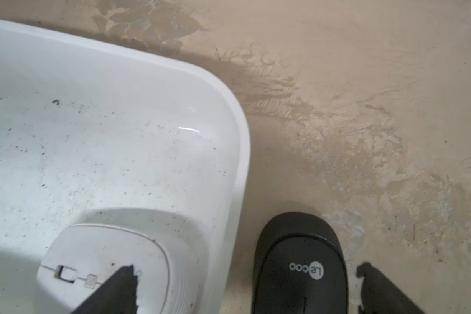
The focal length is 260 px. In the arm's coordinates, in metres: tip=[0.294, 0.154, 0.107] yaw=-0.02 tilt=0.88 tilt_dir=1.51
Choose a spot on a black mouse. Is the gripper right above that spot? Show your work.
Black mouse: at (300, 272)
Spot straight below the gripper: (243, 272)
Offset right in the image ≈ 0.034 m
Offset up in the image ≈ 0.002 m
Image right, in the arm's axes = (cos(yaw), sin(yaw)) = (cos(-0.02), sin(-0.02)) = (1.000, -0.020)
Image up, in the arm's axes = (-sin(yaw), cos(yaw)) = (0.020, 1.000)
Move = offset right · image right + offset up · image up = 0.034 · (1.000, -0.020) + 0.002 · (0.020, 1.000) = (0.034, 0.001) m
Goal = tip + move = (0.294, 0.154) + (0.034, 0.001) = (0.328, 0.155) m
Length of the move = √(0.034² + 0.001²) = 0.034 m
Lined up (within 0.02 m)? 0.034 ≥ 0.02, so no
